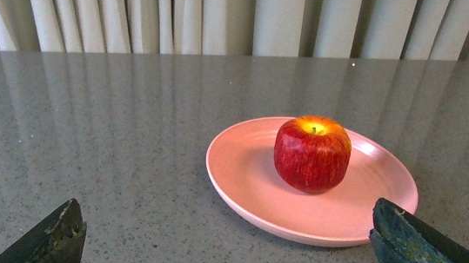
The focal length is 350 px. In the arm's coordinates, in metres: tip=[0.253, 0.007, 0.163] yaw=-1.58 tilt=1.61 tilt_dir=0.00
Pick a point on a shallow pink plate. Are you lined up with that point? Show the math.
Shallow pink plate: at (334, 217)
Where the gripper would land if it went straight down: below the picture
Offset right in the picture ≈ 0.128 m
Offset up in the picture ≈ 0.162 m
Picture right, in the arm's axes = (cos(yaw), sin(yaw)) = (cos(-1.58), sin(-1.58)) = (-0.009, -1.000)
Picture up, in the arm's axes = (-sin(yaw), cos(yaw)) = (1.000, -0.009)
Move = offset right × picture right + offset up × picture up = 0.128 × (-0.009, -1.000) + 0.162 × (1.000, -0.009) = (0.161, -0.129) m
New position = tip + move = (0.253, 0.007) + (0.161, -0.129) = (0.414, -0.122) m
Length of the move = √(0.161² + (-0.129)²) = 0.206 m
Lined up (within 0.02 m)? 0.206 ≥ 0.02, so no
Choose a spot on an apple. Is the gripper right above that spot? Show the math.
Apple: at (313, 143)
Where the gripper would land if it went straight down: below the picture
Offset right in the picture ≈ 0.102 m
Offset up in the picture ≈ 0.185 m
Picture right, in the arm's axes = (cos(yaw), sin(yaw)) = (cos(-1.58), sin(-1.58)) = (-0.009, -1.000)
Picture up, in the arm's axes = (-sin(yaw), cos(yaw)) = (1.000, -0.009)
Move = offset right × picture right + offset up × picture up = 0.102 × (-0.009, -1.000) + 0.185 × (1.000, -0.009) = (0.184, -0.104) m
New position = tip + move = (0.253, 0.007) + (0.184, -0.104) = (0.437, -0.097) m
Length of the move = √(0.184² + (-0.104)²) = 0.211 m
Lined up (within 0.02 m)? 0.211 ≥ 0.02, so no
